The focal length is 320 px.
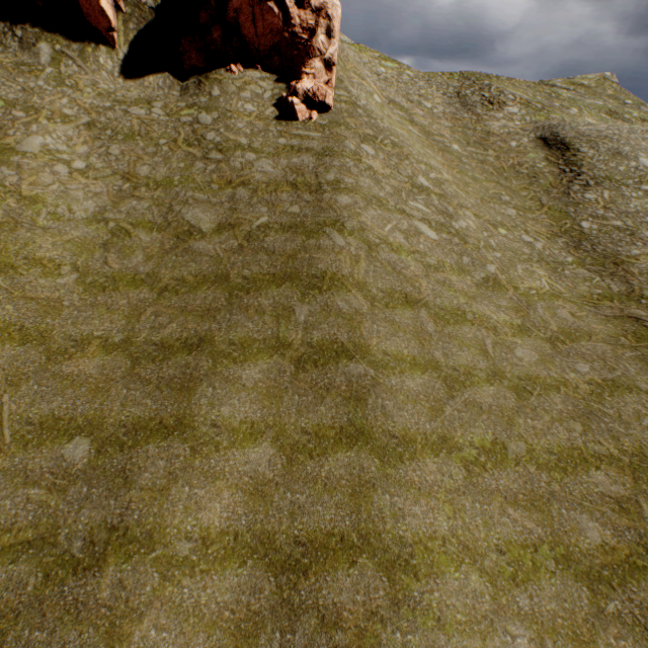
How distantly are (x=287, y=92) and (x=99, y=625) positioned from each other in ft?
88.8

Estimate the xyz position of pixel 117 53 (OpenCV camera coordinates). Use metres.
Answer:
(-13.06, -17.16, 20.53)

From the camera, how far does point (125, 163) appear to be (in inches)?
683

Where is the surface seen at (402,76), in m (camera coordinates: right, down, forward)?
(8.98, -28.34, 37.09)

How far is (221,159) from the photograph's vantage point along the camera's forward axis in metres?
18.1

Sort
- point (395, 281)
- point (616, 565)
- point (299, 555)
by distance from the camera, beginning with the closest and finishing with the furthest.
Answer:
1. point (299, 555)
2. point (616, 565)
3. point (395, 281)

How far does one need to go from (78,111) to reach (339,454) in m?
23.0

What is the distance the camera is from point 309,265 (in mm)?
14336

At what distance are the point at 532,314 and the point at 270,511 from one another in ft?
50.6

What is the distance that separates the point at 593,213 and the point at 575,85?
141ft

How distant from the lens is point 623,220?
2223 centimetres

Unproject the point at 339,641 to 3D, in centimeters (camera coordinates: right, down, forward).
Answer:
(39, 782, 798)

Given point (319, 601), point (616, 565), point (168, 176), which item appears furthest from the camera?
point (168, 176)

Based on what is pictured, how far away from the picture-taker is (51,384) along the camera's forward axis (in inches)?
447

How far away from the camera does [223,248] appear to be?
15.0 meters

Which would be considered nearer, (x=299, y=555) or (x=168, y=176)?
(x=299, y=555)

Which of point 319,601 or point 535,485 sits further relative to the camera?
point 535,485

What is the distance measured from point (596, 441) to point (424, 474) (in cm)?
724

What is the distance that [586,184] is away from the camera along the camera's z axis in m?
25.2

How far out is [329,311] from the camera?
1323 centimetres

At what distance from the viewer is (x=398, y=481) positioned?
405 inches

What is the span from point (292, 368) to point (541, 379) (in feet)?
35.2

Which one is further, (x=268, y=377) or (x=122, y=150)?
(x=122, y=150)
